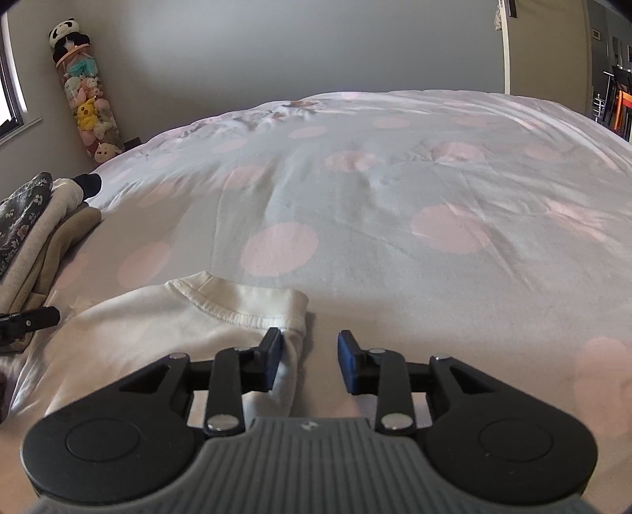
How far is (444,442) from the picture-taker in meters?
0.05

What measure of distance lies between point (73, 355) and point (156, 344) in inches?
3.39

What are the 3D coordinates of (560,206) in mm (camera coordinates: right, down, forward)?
(261, -62, 221)

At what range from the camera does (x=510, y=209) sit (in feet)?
0.77

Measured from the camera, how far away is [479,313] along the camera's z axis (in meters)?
0.17

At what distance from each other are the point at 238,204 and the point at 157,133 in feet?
5.78

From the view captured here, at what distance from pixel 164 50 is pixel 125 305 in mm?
1811

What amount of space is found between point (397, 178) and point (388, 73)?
1360 mm

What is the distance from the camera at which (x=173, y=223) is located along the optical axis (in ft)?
1.08

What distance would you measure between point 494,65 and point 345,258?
65.52 inches

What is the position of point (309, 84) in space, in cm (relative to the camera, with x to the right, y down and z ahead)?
(-0.9, -97.4, 137.2)

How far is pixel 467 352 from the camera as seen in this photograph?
0.15 meters

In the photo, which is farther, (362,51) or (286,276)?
(362,51)

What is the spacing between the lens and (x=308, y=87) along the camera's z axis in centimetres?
138.5

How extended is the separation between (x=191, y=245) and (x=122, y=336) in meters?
0.14

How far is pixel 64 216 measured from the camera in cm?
33.0

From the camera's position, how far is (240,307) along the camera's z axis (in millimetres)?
163

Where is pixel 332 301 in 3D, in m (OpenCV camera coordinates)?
(0.015, 0.025, 0.198)

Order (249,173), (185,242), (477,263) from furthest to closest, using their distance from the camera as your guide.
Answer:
(249,173), (185,242), (477,263)

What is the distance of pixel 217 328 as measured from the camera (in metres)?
0.16

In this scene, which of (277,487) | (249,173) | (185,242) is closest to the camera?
(277,487)

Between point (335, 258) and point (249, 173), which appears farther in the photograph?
point (249, 173)
